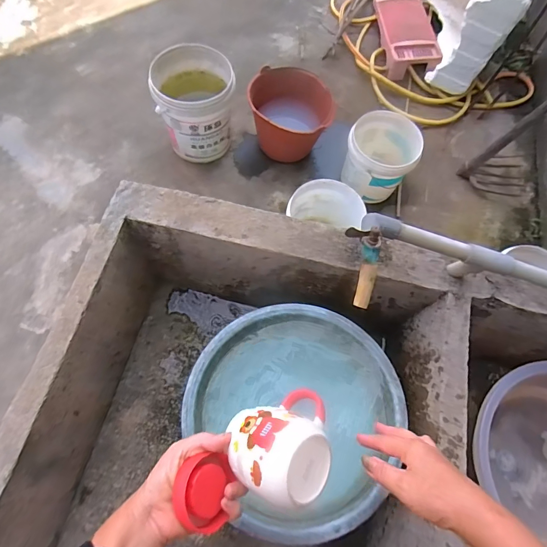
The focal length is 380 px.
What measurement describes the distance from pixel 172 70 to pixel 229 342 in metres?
1.228

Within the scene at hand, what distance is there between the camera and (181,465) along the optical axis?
41.1cm

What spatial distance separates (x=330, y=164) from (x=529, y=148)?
949 mm

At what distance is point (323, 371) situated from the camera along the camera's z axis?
65.3cm

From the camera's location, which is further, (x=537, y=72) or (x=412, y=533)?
(x=537, y=72)

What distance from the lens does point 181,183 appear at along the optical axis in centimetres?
157.9

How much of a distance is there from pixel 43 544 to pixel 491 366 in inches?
35.05

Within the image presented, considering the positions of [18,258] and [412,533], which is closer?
[412,533]

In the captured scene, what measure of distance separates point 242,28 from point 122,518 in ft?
7.167

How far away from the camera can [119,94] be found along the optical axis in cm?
176.5

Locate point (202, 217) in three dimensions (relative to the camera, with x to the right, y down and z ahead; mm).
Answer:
(-128, -99, 682)

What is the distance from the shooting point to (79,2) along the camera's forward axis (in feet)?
6.629

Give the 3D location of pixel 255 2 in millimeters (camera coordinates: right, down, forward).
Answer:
(-96, -1438, 2019)

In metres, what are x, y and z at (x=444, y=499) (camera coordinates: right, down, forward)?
(0.154, 0.202, 0.342)

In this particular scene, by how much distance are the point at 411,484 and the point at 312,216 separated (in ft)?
3.839

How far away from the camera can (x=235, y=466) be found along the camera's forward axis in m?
0.411

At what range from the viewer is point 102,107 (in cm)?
173.4

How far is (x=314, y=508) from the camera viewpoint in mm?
574

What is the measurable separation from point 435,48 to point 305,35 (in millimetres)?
646

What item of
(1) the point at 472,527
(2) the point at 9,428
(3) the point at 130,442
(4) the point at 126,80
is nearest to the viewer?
(1) the point at 472,527

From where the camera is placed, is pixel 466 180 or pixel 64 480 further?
pixel 466 180

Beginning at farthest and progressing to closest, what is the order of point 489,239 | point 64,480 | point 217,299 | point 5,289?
point 489,239 > point 5,289 > point 217,299 > point 64,480

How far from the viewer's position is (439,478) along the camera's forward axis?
0.353 m
